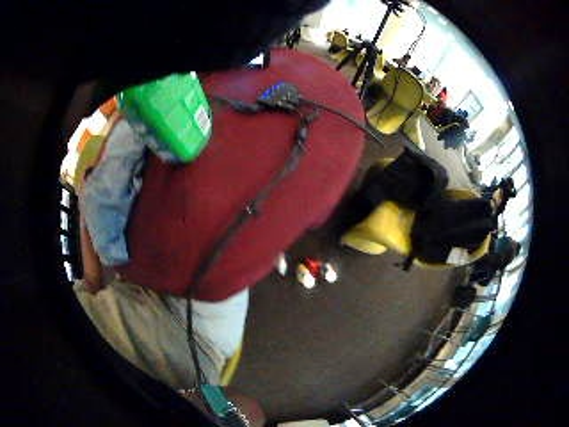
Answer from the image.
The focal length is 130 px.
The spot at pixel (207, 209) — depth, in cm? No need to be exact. 15 centimetres
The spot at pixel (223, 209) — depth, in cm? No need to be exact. 15 centimetres
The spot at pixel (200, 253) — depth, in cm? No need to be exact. 14 centimetres
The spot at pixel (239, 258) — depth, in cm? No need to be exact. 14 centimetres
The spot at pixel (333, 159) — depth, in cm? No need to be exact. 18 centimetres
